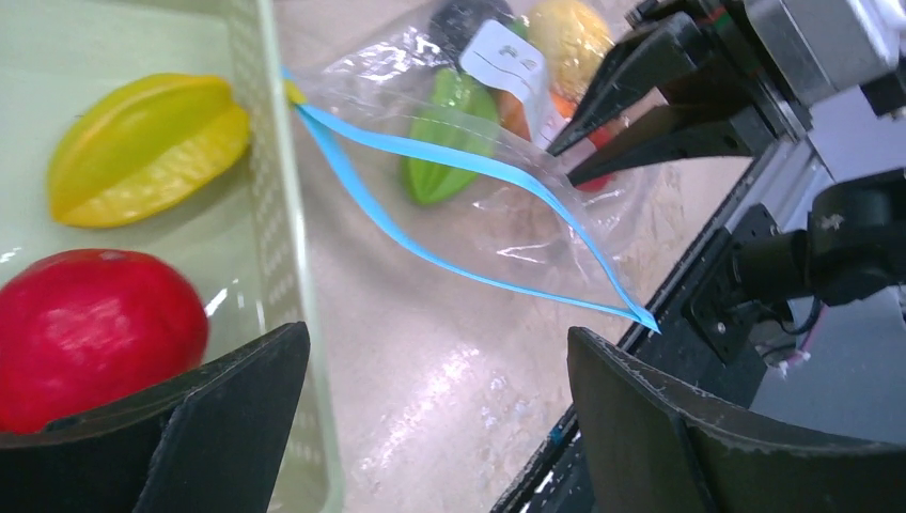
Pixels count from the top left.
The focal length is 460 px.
Of the pair the yellow fruit at [158, 138] and the red fruit at [102, 312], the one farther out is the yellow fruit.
Lengthwise, the yellow fruit at [158, 138] comes in at around 0.092 meters.
The direct distance between the red fruit at [102, 312] and the pale green basket at [80, 45] works out to 0.174 meters.
The depth at the pale green basket is 0.240 meters.
